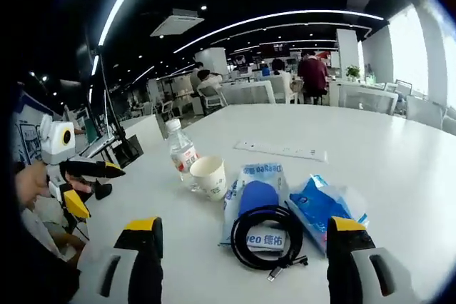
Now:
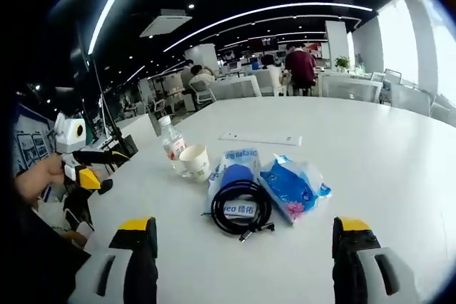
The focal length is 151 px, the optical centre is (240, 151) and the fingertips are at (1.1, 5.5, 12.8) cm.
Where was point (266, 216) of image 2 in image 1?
[298, 249]
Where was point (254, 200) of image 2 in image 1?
[282, 228]
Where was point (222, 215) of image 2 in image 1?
[244, 246]
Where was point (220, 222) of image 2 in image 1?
[241, 255]
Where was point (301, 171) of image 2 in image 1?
[339, 196]
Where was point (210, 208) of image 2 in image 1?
[229, 237]
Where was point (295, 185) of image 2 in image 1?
[332, 211]
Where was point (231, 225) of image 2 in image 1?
[256, 260]
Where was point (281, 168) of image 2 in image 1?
[316, 192]
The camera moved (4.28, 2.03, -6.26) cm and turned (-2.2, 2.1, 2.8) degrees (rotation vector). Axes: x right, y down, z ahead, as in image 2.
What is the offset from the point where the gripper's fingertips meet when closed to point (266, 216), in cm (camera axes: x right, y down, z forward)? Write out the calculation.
Same point in image 1: (298, 249)
Lens distortion: too large to triangulate
Depth by eye ≈ 26.9 cm
Right of the camera ≈ 5.0 cm
Down from the camera ≈ 12.5 cm
Offset = (right, down, depth) - fingertips = (5.0, 12.5, 26.9) - (1.1, 5.5, 12.8) = (3.9, 7.0, 14.1) cm
Between the fingers? no
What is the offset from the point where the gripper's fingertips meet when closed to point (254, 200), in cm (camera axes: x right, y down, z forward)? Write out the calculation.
Same point in image 1: (282, 228)
Lens distortion: too large to triangulate
Depth by eye ≈ 30.2 cm
Right of the camera ≈ 2.9 cm
Down from the camera ≈ 10.3 cm
Offset = (right, down, depth) - fingertips = (2.9, 10.3, 30.2) - (1.1, 5.5, 12.8) = (1.8, 4.8, 17.4) cm
Between the fingers? no
